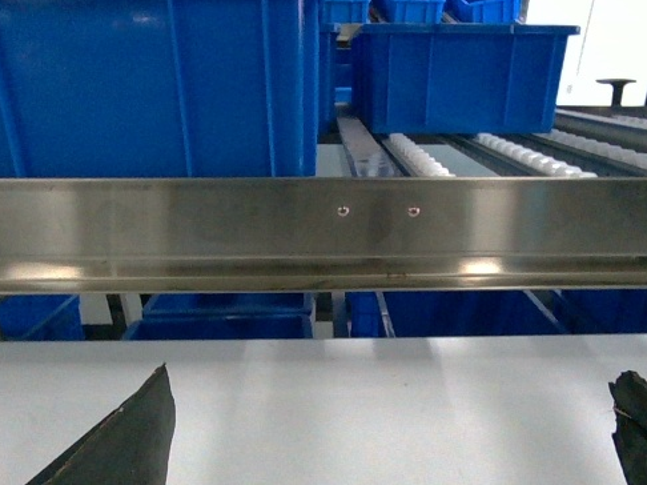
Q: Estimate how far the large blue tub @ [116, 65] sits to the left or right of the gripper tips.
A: left by 6.7 in
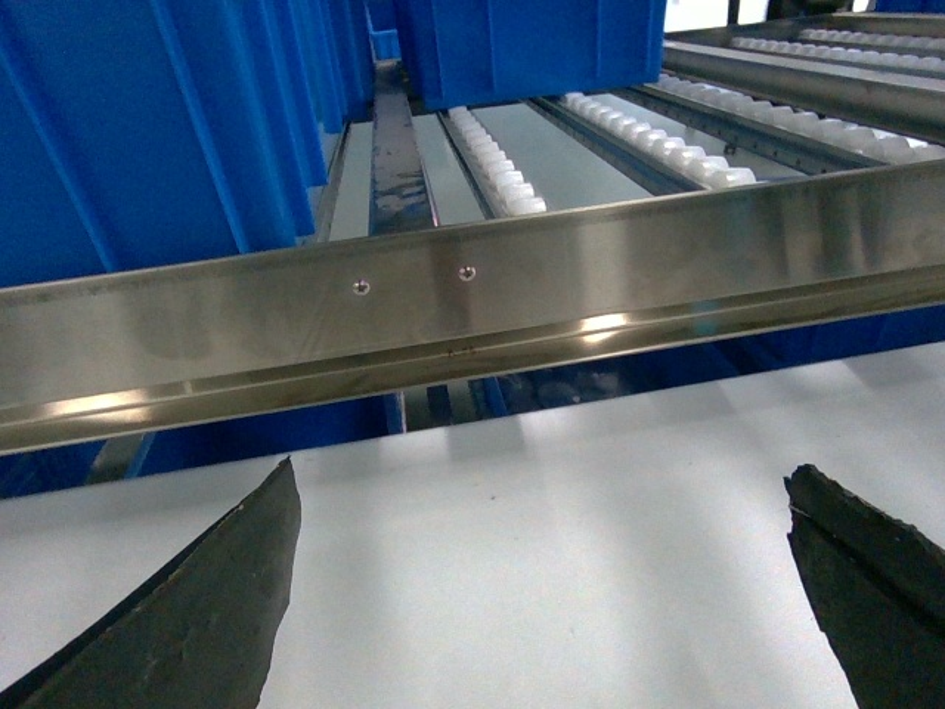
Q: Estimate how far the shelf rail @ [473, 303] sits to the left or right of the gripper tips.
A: left by 0.5 in
